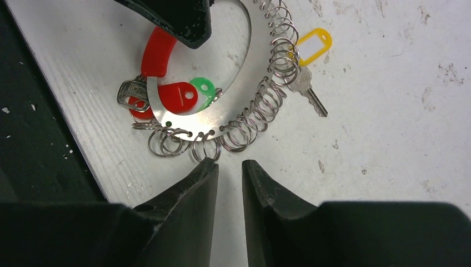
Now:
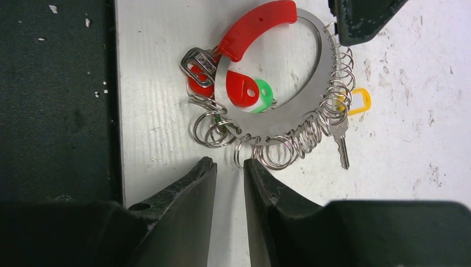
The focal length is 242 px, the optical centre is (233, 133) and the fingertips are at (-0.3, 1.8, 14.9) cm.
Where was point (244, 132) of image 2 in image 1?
[195, 133]
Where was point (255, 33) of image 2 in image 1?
[170, 42]
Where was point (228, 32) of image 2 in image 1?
[143, 55]
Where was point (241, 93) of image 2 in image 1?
[181, 100]
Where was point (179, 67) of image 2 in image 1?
[119, 104]
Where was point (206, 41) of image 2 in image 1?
[133, 70]
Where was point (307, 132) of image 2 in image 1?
[264, 103]
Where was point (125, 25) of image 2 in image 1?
[61, 90]
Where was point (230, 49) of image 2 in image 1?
[152, 68]
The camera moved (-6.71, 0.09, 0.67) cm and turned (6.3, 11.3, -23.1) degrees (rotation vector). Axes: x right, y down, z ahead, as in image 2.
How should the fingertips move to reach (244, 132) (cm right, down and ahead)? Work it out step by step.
Same point in image 1: (195, 133)
Lens distortion: small
Corrected for the turn = (195, 133) rotated by (-6.3, -11.3, 23.1) degrees = (143, 134)
Shift in x = 143 − 244 = -101 px
Pixels from centre = 143 − 233 = -90 px
Depth = (focal length × move right − pixels from centre × move ahead) ÷ shift = (242 × (-6.71) − (-90) × 0.67) ÷ (-101) = (-1623.82 − (-60.3)) ÷ (-101) = -1563.52 ÷ (-101) = 15.5 cm
Right of the camera = (x − centre x) × depth ÷ focal length = (244 − 233) × 15.5 ÷ 242 = 0.7 cm
Down from the camera = (y − centre y) × depth ÷ focal length = (132 − 133) × 15.5 ÷ 242 = -0.1 cm
Offset = (right, down, depth) − fingertips = (0.7, -0.1, 15.5) − (-0.3, 1.8, 14.9) = (1.0, -1.9, 0.6) cm
Would the fingertips close on that exact spot? no
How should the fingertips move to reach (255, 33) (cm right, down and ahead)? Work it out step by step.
Same point in image 1: (170, 42)
Lens distortion: small
Corrected for the turn = (170, 42) rotated by (-6.3, -11.3, 23.1) degrees = (158, 40)
Shift in x = 158 − 255 = -97 px
Pixels from centre = 158 − 233 = -75 px
Depth = (focal length × move right − pixels from centre × move ahead) ÷ shift = (242 × (-6.71) − (-75) × 0.67) ÷ (-97) = (-1623.82 − (-50.25)) ÷ (-97) = -1573.57 ÷ (-97) = 16.2 cm
Right of the camera = (x − centre x) × depth ÷ focal length = (255 − 233) × 16.2 ÷ 242 = 1.5 cm
Down from the camera = (y − centre y) × depth ÷ focal length = (33 − 133) × 16.2 ÷ 242 = -6.7 cm
Offset = (right, down, depth) − fingertips = (1.5, -6.7, 16.2) − (-0.3, 1.8, 14.9) = (1.8, -8.5, 1.3) cm
Would the fingertips close on that exact spot? no
